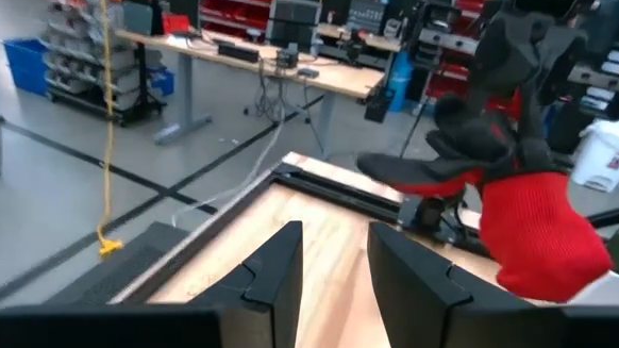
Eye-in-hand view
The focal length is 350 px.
**Question:** I'm teleoperating. How do I nudge the gripper in its own frame to get to the glove at pixel <542, 242>?
1) right 137 mm / down 54 mm / forward 90 mm
2) right 137 mm / up 54 mm / forward 90 mm
3) left 137 mm / down 54 mm / forward 90 mm
4) left 137 mm / up 54 mm / forward 90 mm
**Answer:** 1

